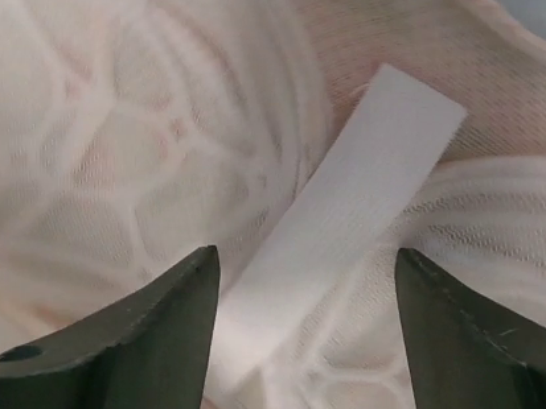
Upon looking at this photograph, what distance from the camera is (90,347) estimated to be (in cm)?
8.2

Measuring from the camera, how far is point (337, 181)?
0.134 metres

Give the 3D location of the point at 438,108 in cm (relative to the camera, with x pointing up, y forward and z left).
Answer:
(2.2, 11.8, -3.8)

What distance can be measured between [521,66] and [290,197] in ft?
0.225

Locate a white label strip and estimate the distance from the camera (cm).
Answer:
[339,198], 13.5 cm

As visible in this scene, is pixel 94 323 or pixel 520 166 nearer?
pixel 94 323

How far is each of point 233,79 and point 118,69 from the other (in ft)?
0.113

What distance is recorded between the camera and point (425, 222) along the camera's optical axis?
134mm

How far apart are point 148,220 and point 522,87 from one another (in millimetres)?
111

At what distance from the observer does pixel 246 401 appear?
16.7 centimetres

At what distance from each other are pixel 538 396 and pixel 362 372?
0.340 ft

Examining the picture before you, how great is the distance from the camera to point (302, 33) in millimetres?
119

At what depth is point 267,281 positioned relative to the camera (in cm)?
15.1

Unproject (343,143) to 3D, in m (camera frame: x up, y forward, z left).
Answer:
(0.016, 0.130, -0.017)

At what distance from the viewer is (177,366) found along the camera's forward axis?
0.108 m

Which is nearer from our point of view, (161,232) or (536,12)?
(536,12)

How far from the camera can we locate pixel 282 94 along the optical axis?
0.129 meters

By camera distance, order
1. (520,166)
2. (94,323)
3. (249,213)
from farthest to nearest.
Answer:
(249,213) > (520,166) > (94,323)
